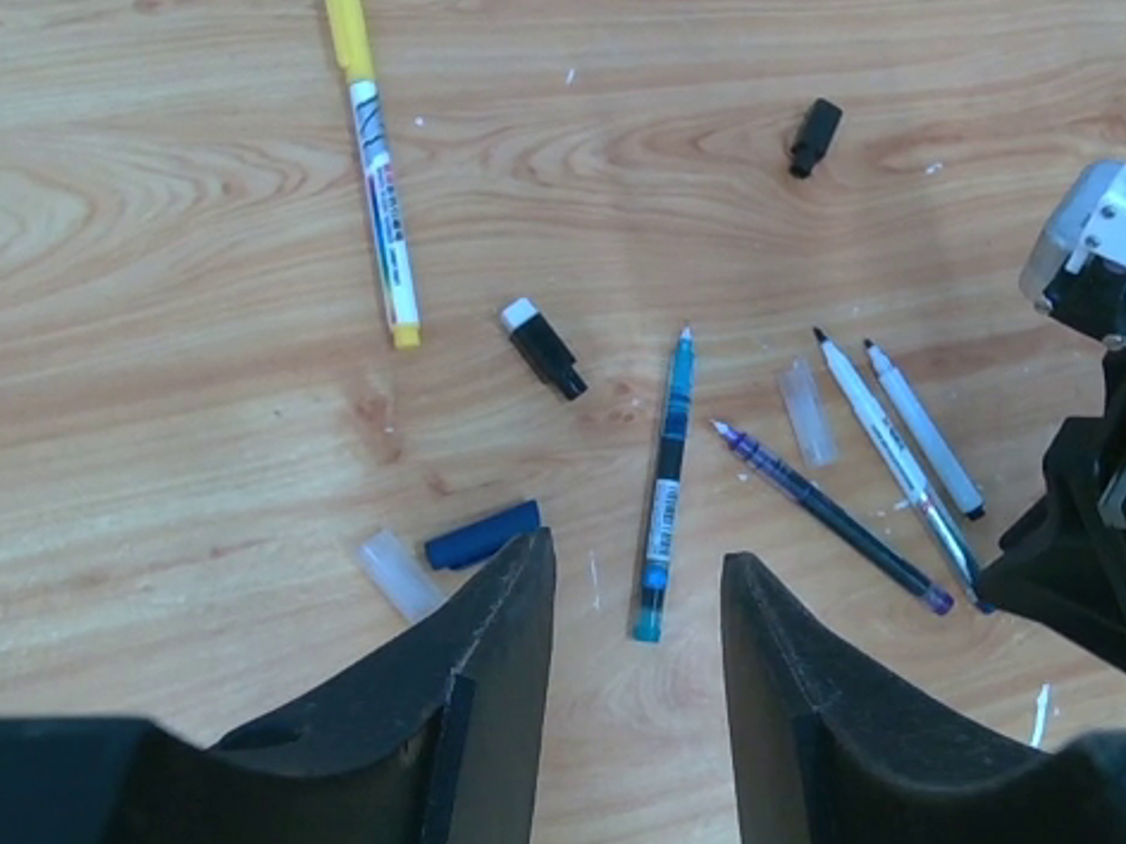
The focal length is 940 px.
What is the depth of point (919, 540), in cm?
38.1
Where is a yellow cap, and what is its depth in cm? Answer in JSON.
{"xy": [344, 3], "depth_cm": 34.3}
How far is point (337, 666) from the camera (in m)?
0.315
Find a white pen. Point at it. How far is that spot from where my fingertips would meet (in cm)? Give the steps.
Where the fingertips would meet: pixel (632, 556), depth ≈ 14.9 cm
White pen: pixel (953, 478), depth ≈ 38.1 cm
Forward = object depth − fingertip depth = 38.1 − 14.9 = 23.2 cm
Right of the fingertips ≈ 13.0 cm
Down from the fingertips ≈ -0.3 cm
Straight-line distance = √(forward² + right² + down²) = √(23.2² + 13.0² + (-0.3)²) = 26.6 cm
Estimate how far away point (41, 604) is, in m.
0.294
